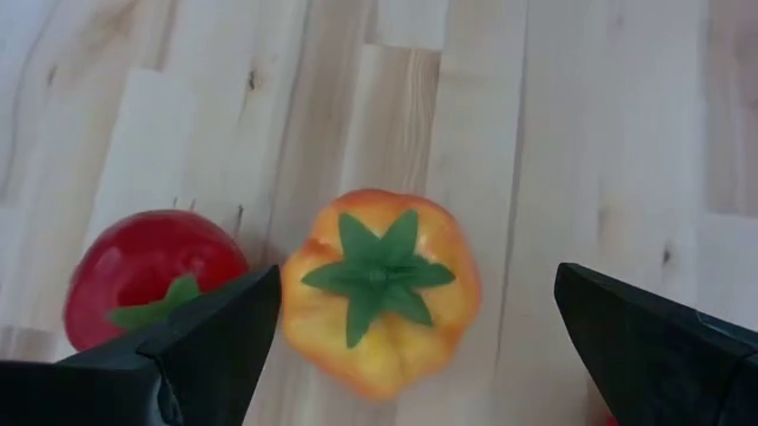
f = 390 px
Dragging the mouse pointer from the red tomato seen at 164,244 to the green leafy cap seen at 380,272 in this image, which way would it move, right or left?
right
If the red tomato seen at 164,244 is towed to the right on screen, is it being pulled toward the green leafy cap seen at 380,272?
yes
